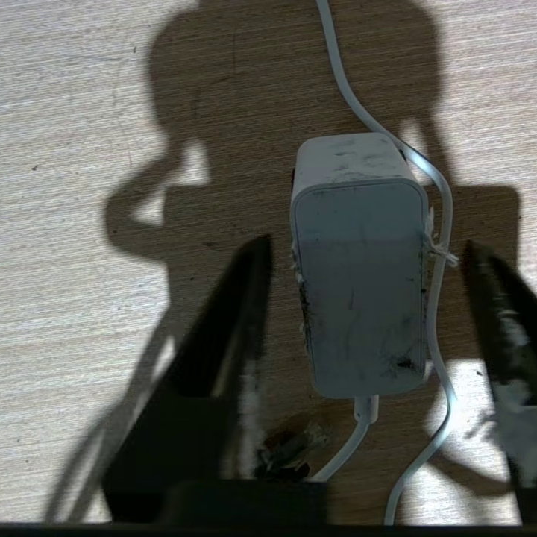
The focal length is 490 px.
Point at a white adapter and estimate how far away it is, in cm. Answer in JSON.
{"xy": [358, 200], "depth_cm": 10.7}
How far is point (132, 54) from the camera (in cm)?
14.9
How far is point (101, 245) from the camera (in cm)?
15.9
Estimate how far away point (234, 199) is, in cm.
15.7
